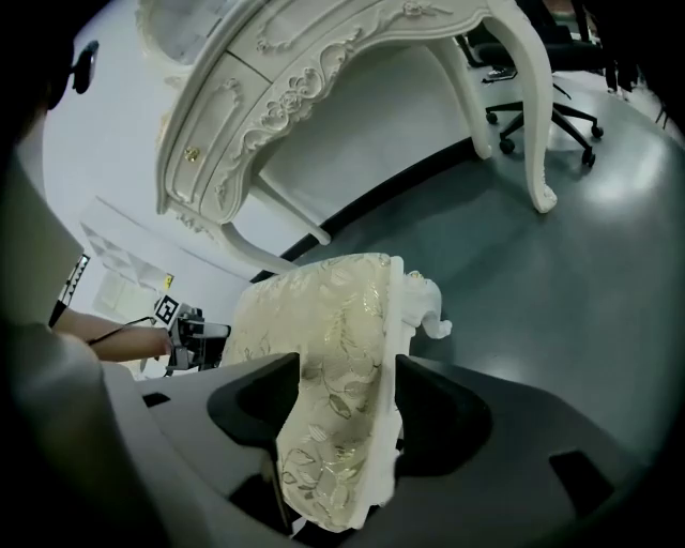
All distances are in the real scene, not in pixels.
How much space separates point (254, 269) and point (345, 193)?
1.076 metres

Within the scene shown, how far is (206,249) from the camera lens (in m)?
1.109

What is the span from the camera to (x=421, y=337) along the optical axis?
1.406 feet

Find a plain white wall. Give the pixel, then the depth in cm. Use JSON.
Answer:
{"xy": [352, 128], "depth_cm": 50.9}

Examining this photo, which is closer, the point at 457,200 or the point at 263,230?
the point at 457,200

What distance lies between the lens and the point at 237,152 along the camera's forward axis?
9.50 inches

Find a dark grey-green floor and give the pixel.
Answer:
(600, 299)

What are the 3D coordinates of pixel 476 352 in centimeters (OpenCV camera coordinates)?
(32.7, 19.8, 31.8)

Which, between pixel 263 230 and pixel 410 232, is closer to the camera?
pixel 410 232

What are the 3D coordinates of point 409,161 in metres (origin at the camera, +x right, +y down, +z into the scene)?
(0.280, -0.497, 0.610)

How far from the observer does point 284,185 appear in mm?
709

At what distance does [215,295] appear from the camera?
1246 millimetres

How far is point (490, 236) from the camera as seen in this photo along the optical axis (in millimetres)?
398

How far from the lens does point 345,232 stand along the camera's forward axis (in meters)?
0.892

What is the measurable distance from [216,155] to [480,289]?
70.8 centimetres

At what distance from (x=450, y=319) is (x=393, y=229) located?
1.398 ft

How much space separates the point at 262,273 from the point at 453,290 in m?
1.445

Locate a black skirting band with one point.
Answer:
[416,177]

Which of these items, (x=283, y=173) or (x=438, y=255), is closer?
(x=438, y=255)

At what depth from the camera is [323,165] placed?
63.8 centimetres
